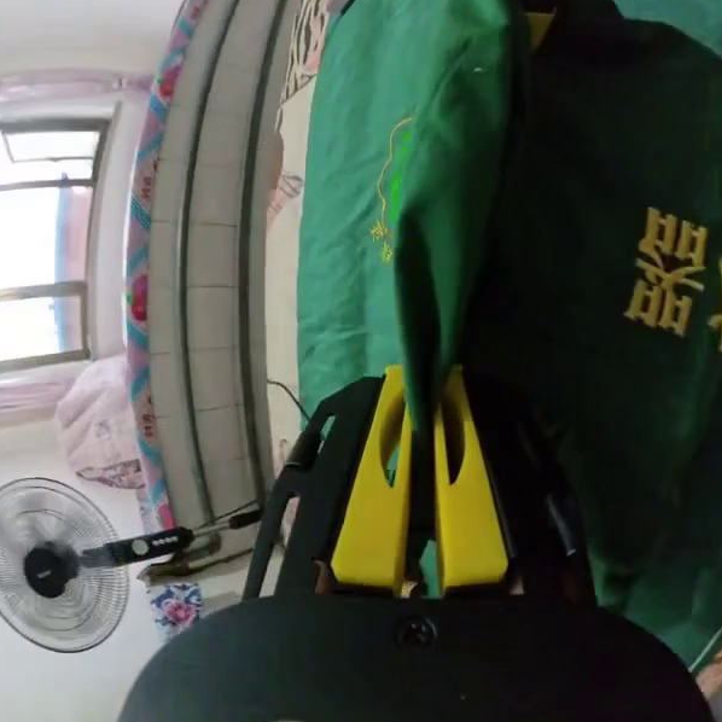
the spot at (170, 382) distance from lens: 123 cm
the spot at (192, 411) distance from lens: 130 cm
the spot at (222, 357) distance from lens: 136 cm
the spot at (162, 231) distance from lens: 112 cm
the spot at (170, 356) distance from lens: 122 cm
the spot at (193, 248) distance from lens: 120 cm
